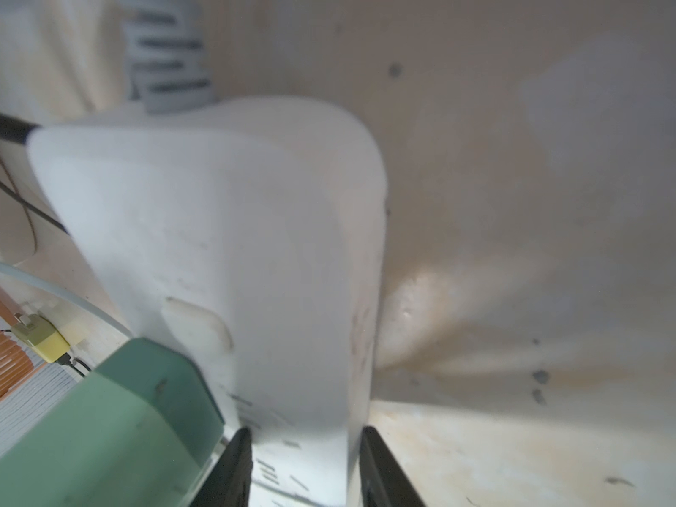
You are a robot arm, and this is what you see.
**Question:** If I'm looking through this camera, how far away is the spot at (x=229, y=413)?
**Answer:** ~86mm

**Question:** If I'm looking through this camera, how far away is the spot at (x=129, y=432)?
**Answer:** ~61mm

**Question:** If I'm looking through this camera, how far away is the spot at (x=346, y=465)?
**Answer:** ~79mm

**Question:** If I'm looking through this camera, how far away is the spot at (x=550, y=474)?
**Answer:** ~83mm

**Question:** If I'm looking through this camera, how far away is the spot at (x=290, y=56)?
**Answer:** ~50mm

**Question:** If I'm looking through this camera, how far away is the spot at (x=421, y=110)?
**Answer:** ~48mm

